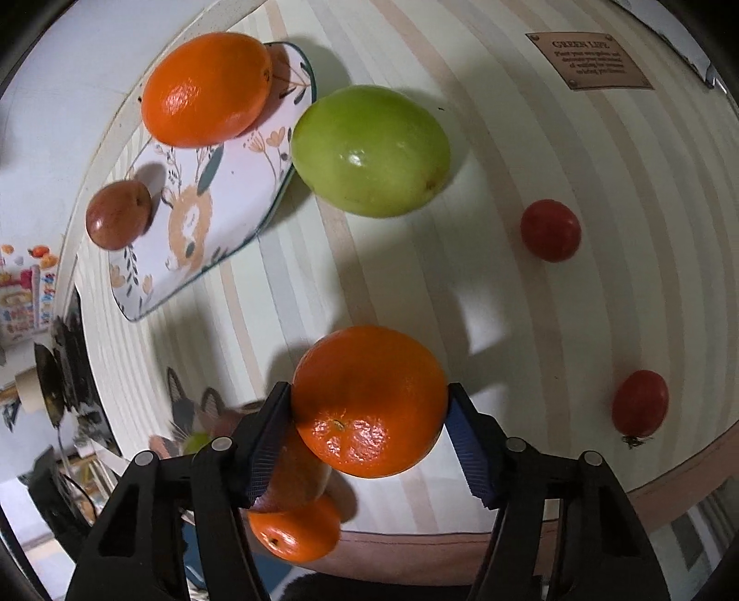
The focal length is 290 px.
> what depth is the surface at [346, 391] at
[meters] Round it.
0.09 meters
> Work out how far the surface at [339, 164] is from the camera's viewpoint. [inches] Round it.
3 inches
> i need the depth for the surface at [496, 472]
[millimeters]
60 millimeters
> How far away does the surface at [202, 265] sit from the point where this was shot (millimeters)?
146 millimeters
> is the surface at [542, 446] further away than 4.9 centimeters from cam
yes
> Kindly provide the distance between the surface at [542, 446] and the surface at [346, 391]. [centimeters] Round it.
11 centimeters
